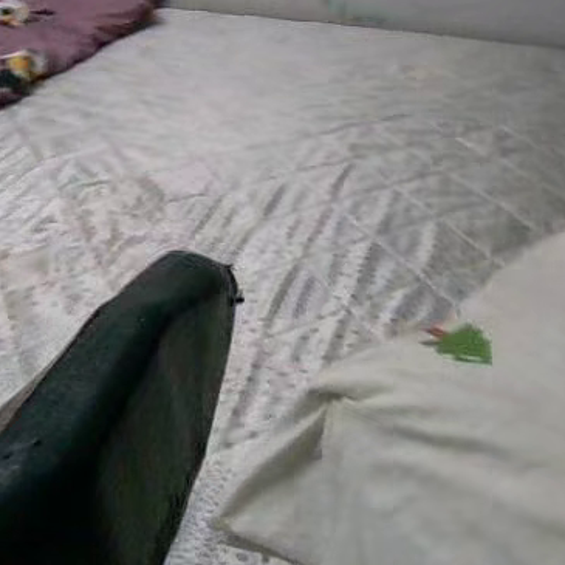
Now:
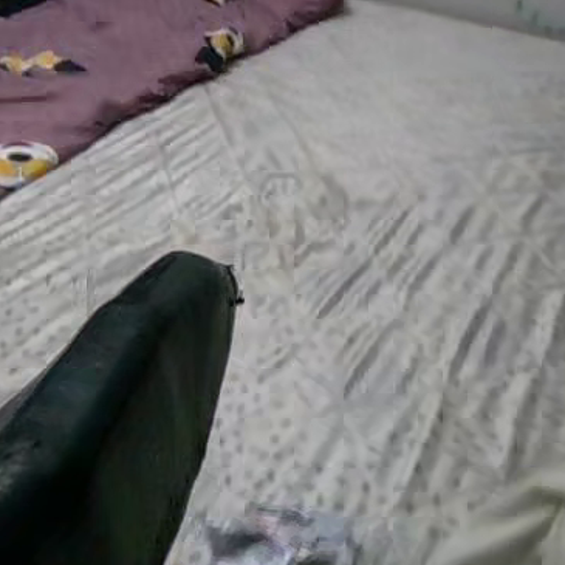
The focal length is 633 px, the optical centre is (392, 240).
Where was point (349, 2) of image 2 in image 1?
[159, 12]
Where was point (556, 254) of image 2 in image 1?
[361, 213]
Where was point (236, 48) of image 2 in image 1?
[38, 69]
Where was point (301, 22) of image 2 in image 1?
[109, 37]
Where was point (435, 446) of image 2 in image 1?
[252, 391]
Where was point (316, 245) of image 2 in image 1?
[132, 241]
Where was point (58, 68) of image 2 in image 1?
out of view
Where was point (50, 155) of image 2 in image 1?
out of view
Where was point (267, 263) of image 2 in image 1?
[82, 264]
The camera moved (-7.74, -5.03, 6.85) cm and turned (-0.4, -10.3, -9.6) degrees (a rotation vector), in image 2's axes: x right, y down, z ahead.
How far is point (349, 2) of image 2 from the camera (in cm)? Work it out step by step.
Match in image 1: (159, 12)
Lens distortion: small
Corrected for the turn = (159, 12) rotated by (0.4, 10.3, 9.6) degrees = (320, -8)
Disparity in x = 320 - 349 = -29 px
Pixels from centre = 320 - 392 = -72 px
Depth = (focal length · move right - pixels from centre · move ahead) / disparity = (633 · (-7.74) - (-72) · 6.85) / (-29) = (-4899.42 - (-493.2)) / (-29) = -4406.22 / (-29) = 151.9 cm
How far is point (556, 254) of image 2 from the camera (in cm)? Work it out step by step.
Match in image 1: (361, 213)
Lens distortion: small
Corrected for the turn = (361, 213) rotated by (0.4, 10.3, 9.6) degrees = (480, 213)
Disparity in x = 480 - 556 = -76 px
Pixels from centre = 480 - 392 = 88 px
Depth = (focal length · move right - pixels from centre · move ahead) / disparity = (633 · (-7.74) - 88 · 6.85) / (-76) = (-4899.42 - 602.8) / (-76) = -5502.22 / (-76) = 72.4 cm
